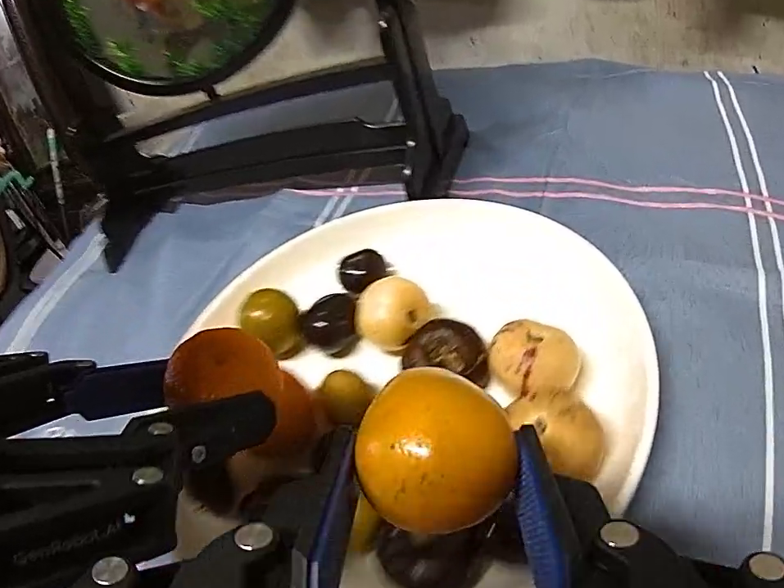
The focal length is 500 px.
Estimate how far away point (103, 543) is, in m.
0.078
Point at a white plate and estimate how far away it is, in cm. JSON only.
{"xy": [493, 264], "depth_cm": 27.8}
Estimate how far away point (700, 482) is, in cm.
17.8
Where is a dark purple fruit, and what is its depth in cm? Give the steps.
Position in the image: (329, 323)
Edges: (326, 296), (330, 355)
Span in the image = √((330 - 326)² + (355 - 296)²) = 59 px
Real span ≈ 3.2 cm
Distance = focal length · real span / span in the image = 500 · 3.2 / 59 = 27.1 cm
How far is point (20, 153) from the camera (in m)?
1.289
